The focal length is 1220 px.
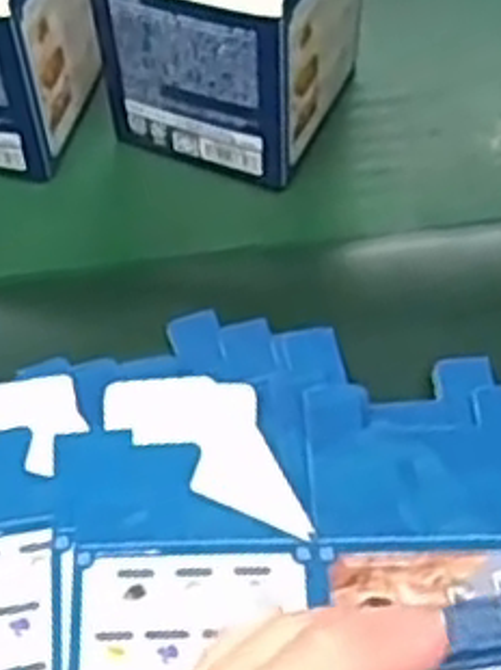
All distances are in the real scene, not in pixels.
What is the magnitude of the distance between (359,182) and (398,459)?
13.6cm

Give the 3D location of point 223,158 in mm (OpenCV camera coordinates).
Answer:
(-11, -73, 508)

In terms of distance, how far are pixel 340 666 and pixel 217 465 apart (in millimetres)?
238

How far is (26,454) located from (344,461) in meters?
0.112

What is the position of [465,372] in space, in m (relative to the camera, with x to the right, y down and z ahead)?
(0.077, 0.013, 0.447)

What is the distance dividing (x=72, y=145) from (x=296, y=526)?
205 millimetres

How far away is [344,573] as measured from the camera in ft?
1.328

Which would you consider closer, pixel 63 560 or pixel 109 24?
pixel 63 560

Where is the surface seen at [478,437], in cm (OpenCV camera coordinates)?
(7.8, 3.5, 42.9)

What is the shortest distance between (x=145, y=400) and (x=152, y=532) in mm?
52

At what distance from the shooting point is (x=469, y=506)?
41.6 centimetres

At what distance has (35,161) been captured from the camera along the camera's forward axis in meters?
0.508

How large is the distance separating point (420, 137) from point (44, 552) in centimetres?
24.1

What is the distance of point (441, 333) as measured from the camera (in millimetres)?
513

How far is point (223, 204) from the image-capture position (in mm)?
518

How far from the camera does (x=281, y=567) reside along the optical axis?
40.5 centimetres

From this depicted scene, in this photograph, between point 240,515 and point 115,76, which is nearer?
point 240,515

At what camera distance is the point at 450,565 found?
40.6 cm

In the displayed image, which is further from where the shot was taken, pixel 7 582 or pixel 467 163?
pixel 467 163

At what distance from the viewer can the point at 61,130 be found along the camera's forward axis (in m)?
0.520

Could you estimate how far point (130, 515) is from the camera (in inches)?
16.29
